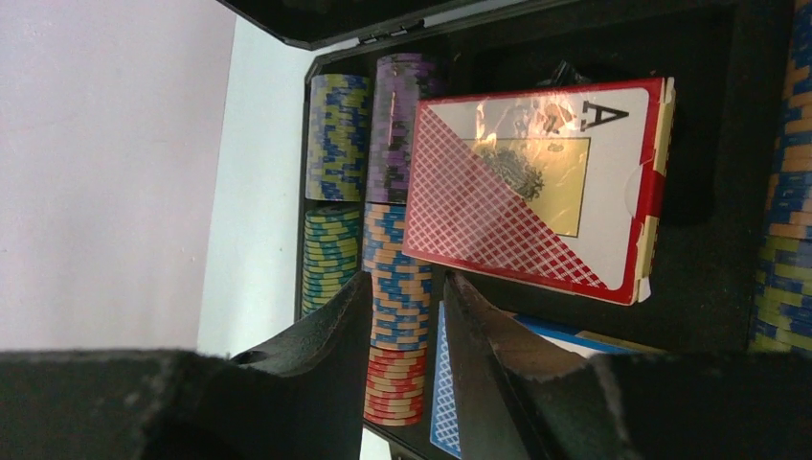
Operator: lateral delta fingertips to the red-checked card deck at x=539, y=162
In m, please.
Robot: 0.044 metres to the right
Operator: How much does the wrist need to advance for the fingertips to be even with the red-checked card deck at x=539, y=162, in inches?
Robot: 0.9 inches
